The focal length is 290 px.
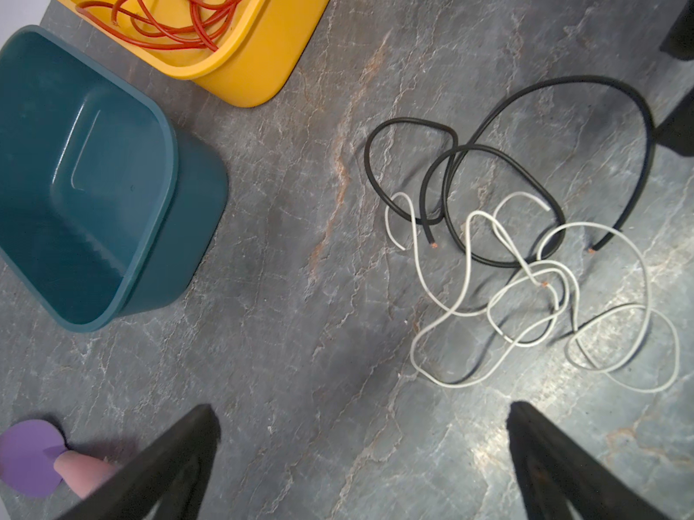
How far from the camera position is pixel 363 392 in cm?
20.6

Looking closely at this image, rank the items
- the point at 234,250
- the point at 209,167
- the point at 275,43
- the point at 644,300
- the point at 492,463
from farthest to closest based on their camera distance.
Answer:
the point at 234,250 → the point at 209,167 → the point at 275,43 → the point at 492,463 → the point at 644,300

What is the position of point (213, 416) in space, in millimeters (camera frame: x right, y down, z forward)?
(-43, 47, 97)

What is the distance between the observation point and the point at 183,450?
80mm

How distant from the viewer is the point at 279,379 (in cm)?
23.0

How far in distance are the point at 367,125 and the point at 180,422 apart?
0.197 m

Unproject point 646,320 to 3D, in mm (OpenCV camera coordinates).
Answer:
(163, 31, 154)

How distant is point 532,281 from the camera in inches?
6.81

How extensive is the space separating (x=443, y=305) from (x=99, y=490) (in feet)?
0.561

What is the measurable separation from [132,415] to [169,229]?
191mm

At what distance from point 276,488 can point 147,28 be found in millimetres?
388

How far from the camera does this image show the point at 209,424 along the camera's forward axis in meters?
0.094

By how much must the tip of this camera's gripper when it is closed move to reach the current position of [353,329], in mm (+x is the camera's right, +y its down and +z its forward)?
(3, -3, 116)

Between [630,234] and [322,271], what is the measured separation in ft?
0.616

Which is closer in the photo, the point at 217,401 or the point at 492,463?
the point at 492,463

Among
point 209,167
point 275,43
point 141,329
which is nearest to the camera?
point 275,43

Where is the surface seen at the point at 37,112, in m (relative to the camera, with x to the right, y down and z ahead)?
(-0.301, -0.135, 0.293)

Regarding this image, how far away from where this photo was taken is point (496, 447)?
0.177 meters

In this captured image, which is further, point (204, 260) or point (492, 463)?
point (204, 260)

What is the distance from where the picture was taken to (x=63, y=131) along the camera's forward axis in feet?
1.024

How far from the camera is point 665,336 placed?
151mm

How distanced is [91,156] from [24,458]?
0.997ft

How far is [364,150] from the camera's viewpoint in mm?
213

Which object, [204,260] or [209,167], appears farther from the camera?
[204,260]

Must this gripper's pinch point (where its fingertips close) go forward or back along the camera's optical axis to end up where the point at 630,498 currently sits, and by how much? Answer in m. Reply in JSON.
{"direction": "back", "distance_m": 0.037}

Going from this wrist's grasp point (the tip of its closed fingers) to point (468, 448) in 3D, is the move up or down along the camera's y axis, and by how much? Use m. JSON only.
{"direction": "down", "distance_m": 0.061}

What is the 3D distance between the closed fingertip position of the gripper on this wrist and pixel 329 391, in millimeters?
128
